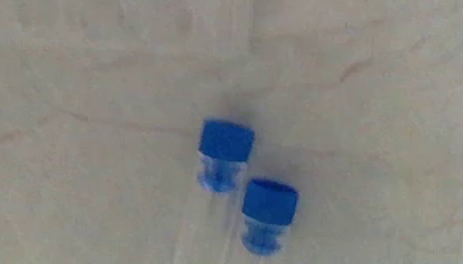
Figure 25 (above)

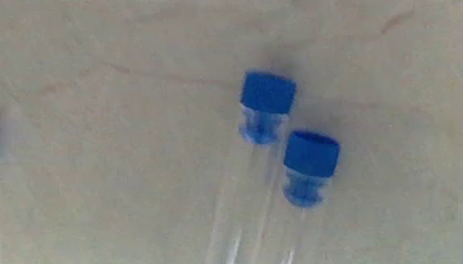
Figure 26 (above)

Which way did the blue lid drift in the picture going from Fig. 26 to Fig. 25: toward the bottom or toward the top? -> Toward the bottom
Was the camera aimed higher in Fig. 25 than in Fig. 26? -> Yes
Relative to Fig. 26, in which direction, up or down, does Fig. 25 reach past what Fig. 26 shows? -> Up
